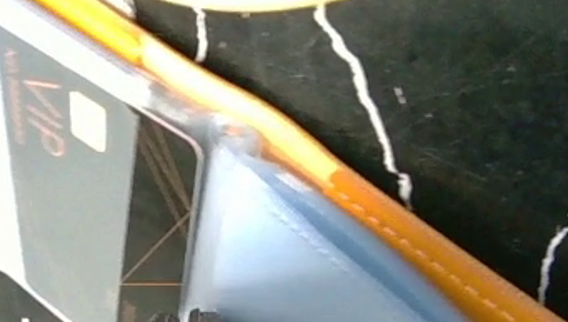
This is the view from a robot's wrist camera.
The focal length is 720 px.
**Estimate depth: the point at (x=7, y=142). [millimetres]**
165 millimetres or so.

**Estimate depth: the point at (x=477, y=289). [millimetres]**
115 millimetres or so.

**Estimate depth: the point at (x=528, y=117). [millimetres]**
100 millimetres or so.

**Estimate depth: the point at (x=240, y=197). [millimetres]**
126 millimetres or so.

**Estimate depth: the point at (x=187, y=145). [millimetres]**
127 millimetres or so.

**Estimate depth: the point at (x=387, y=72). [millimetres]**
110 millimetres or so.

